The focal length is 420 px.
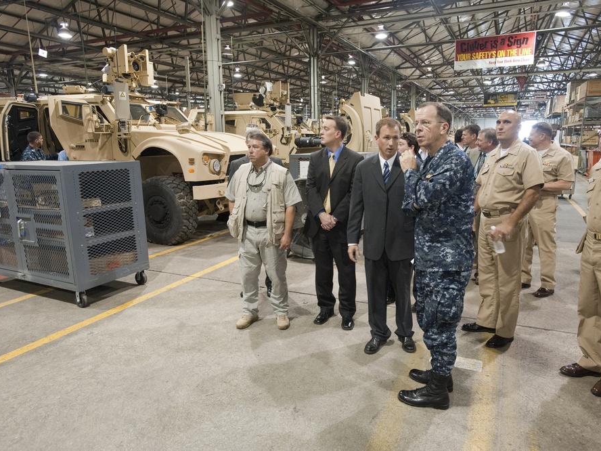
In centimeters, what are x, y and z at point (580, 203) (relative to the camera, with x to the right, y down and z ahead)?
(778, -61, 1130)

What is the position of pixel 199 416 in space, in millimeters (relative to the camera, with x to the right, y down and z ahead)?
(-636, 1209, 2663)

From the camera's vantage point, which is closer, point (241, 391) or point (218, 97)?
point (241, 391)

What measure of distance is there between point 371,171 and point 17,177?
394cm

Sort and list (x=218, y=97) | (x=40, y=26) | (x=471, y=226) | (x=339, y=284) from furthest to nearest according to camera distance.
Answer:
(x=40, y=26) > (x=218, y=97) > (x=339, y=284) > (x=471, y=226)

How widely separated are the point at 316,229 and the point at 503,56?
11967 mm

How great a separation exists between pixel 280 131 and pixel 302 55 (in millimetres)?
8142

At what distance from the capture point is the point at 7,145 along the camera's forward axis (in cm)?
725

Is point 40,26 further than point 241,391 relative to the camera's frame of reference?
Yes

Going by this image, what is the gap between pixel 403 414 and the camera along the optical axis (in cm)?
263

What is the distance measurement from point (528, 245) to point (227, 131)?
8778mm

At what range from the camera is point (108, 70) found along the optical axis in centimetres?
708

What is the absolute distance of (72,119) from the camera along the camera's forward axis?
7.22m

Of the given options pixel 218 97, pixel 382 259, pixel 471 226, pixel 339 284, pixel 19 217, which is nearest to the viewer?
pixel 471 226

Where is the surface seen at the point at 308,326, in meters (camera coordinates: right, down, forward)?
(0.08, 0.96, 3.93)

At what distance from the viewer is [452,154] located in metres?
2.41

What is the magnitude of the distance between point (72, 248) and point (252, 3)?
412 inches

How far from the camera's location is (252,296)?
3.97 m

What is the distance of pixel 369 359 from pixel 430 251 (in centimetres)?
121

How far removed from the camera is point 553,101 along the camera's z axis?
78.8 feet

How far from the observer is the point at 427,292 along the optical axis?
2606 mm

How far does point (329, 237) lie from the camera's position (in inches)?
150

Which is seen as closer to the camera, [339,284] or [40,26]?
[339,284]
